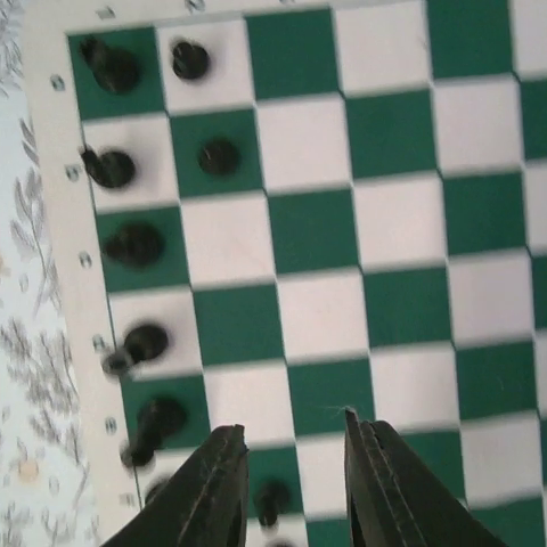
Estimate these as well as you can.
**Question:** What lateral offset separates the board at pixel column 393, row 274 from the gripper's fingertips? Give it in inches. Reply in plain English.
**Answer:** The side offset from the fingertips to the board at pixel column 393, row 274 works out to 1.4 in right.

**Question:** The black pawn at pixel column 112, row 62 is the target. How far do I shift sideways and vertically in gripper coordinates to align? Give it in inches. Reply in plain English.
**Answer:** To center the black pawn at pixel column 112, row 62 on the tool axis, the gripper moves 3.0 in left and 2.6 in up.

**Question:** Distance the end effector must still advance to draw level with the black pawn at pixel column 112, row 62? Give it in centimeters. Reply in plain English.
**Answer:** Depth-wise, along the approach, the black pawn at pixel column 112, row 62 lies in front of the fingers by 13.1 cm.

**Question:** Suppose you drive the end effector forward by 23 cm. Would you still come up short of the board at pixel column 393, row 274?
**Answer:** No.

